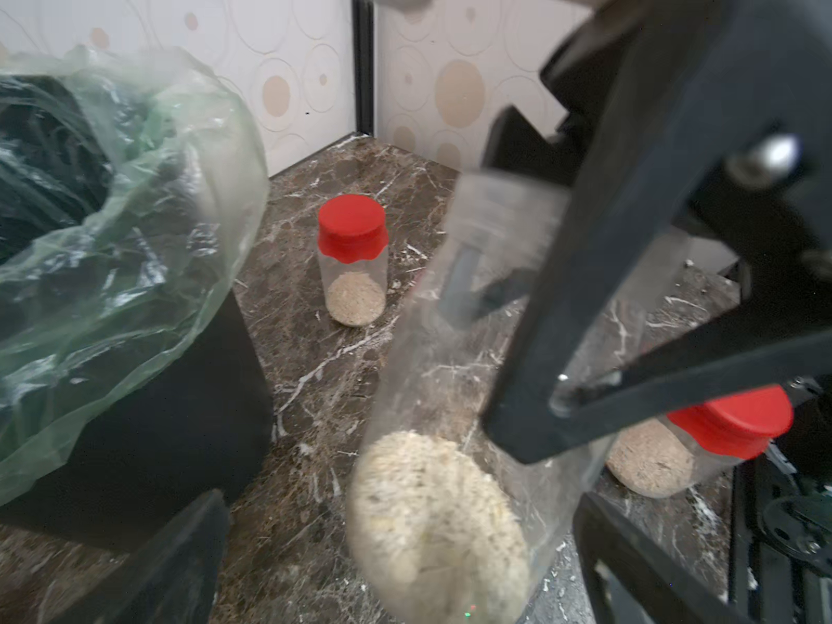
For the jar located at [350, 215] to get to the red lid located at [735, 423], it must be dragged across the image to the right.
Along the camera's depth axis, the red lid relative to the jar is closer.
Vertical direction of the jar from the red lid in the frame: up
